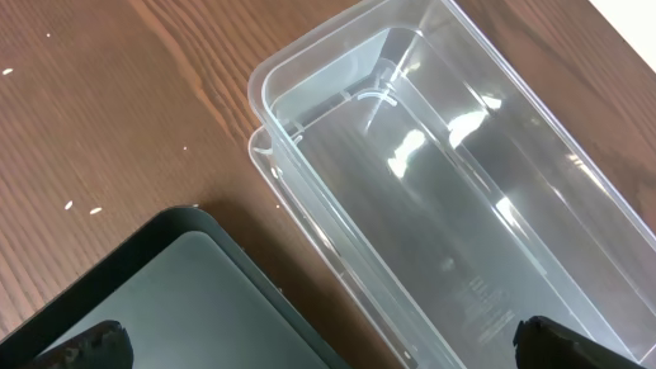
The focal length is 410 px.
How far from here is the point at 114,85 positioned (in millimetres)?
308

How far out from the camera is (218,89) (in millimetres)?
319

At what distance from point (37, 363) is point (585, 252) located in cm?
36.2

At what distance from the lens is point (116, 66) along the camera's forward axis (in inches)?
12.28

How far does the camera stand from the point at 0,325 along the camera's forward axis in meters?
0.253

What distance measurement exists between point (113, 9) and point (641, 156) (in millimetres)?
461

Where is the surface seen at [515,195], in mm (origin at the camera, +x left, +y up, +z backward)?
(-149, -9, -329)

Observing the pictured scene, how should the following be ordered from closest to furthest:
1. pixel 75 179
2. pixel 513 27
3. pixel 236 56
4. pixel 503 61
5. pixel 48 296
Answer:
pixel 48 296 < pixel 75 179 < pixel 503 61 < pixel 236 56 < pixel 513 27

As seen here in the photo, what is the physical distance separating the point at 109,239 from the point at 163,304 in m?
0.059

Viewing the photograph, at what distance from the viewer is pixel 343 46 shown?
25.2cm

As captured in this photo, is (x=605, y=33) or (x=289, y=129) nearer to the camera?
(x=289, y=129)

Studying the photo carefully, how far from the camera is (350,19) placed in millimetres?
243

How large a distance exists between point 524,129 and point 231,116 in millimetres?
233

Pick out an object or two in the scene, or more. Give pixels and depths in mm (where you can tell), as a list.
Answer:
- black tray [166, 322]: 268 mm
- clear tub [457, 195]

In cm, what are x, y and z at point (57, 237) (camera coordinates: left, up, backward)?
(18.3, -3.6, -27.2)

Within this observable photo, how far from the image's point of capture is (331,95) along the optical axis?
320 mm

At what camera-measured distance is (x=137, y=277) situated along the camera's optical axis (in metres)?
0.272

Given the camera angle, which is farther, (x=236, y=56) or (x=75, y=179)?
(x=236, y=56)
